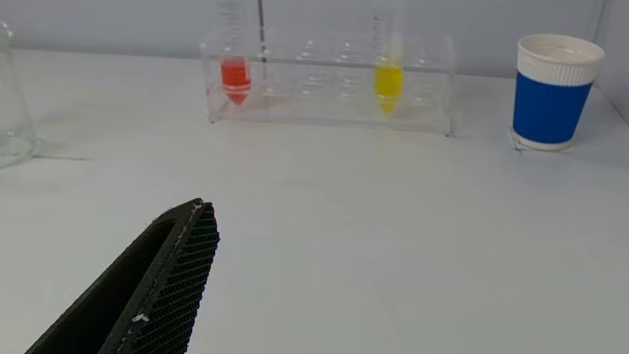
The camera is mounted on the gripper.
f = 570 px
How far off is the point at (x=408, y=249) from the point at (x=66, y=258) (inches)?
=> 9 inches
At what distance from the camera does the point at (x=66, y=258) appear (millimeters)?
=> 398 millimeters
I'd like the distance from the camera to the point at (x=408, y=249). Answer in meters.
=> 0.40 meters
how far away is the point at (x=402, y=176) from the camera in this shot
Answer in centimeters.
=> 49 centimeters
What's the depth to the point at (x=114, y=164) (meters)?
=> 0.51 meters
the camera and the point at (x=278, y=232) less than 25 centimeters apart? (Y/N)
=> N
